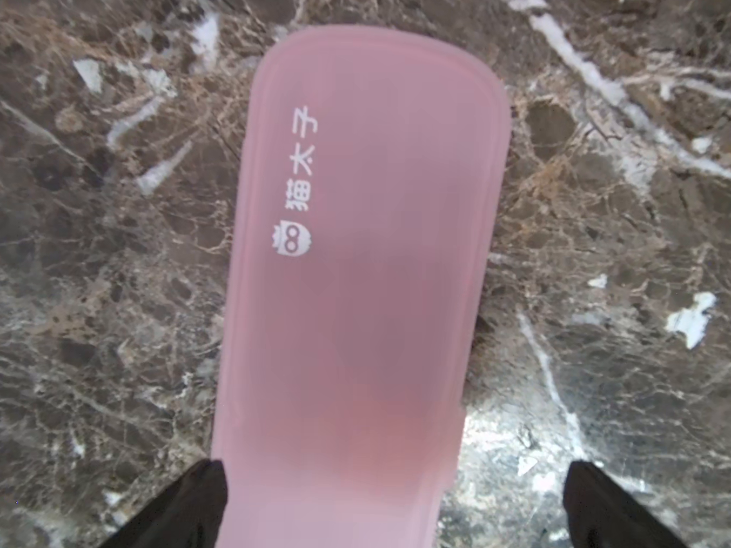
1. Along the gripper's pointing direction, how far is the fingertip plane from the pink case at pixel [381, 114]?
Estimated 4.7cm.
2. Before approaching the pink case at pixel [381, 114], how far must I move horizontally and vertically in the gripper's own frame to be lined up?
Move the gripper 0.3cm to the left and 8.0cm up.
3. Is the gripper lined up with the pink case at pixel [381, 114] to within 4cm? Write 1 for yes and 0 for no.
0
